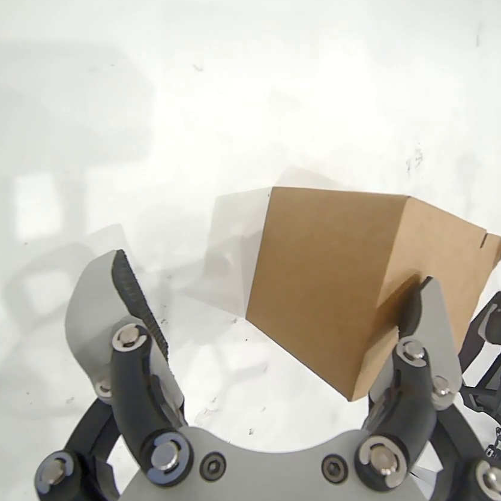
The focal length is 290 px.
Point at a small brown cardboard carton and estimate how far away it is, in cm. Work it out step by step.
Location: (341, 261)
Edge pixels: (318, 375), (399, 195)
Apparent span = sqrt((399 - 318)^2 + (375 - 195)^2) = 197 px
True span ≈ 8.1 cm
Distance from the camera = focal length * true span / apparent span = 290 * 8.1 / 197 = 11.9 cm
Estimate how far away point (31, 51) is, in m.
0.088
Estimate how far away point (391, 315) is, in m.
0.114
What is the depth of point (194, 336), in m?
0.156
